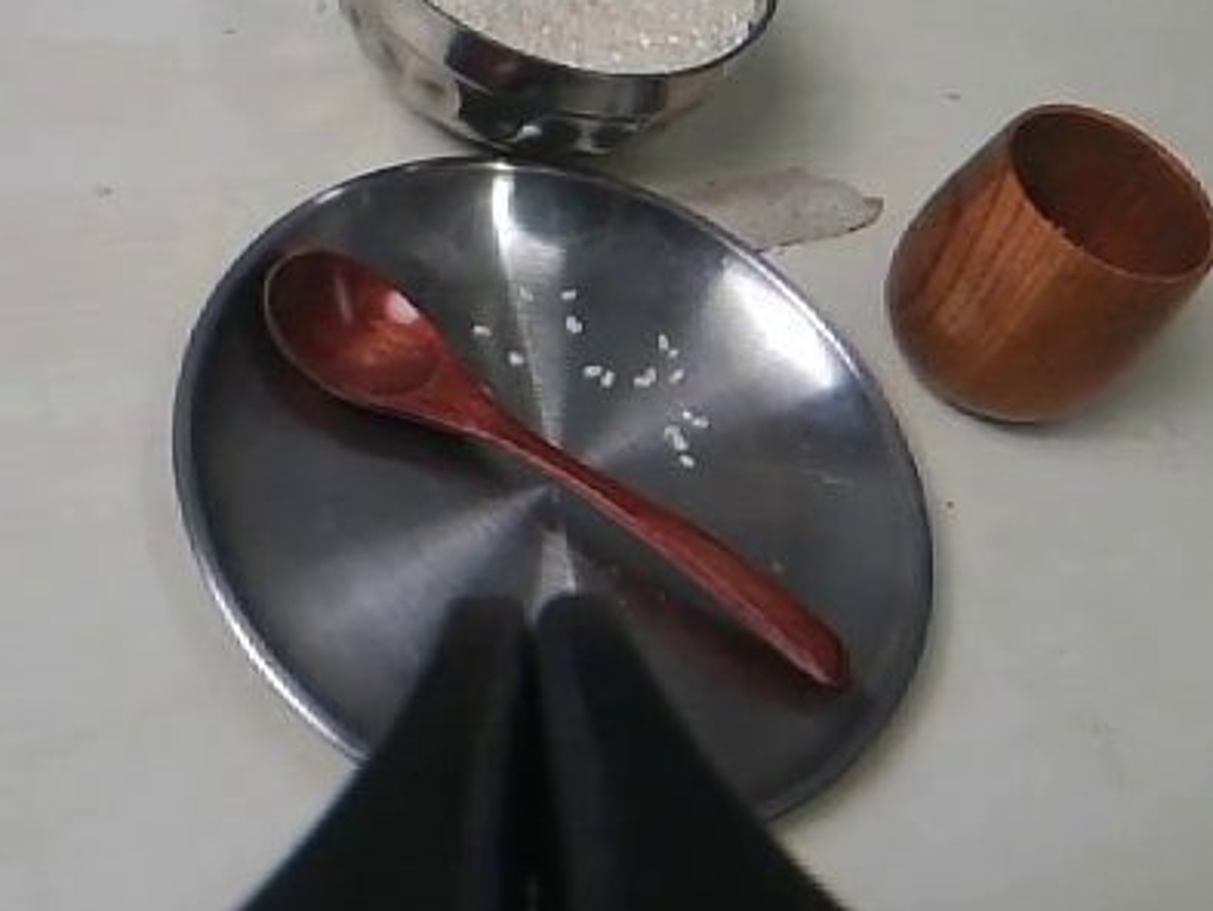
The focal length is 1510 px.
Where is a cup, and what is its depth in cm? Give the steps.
Pixel: (1060, 247)
Edge pixels: (925, 383), (1163, 146)
Size in pixels = sqrt((1163 - 925)^2 + (383 - 146)^2) = 336 px
True size ≈ 9.9 cm
Distance = focal length * true size / size in pixels = 1510 * 9.9 / 336 = 44.5 cm
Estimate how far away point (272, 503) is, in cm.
36.7
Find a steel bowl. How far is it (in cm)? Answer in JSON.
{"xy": [506, 100], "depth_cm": 41.9}
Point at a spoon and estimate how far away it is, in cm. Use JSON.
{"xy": [343, 318], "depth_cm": 40.2}
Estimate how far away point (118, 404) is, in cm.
37.9
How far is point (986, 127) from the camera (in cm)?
56.5
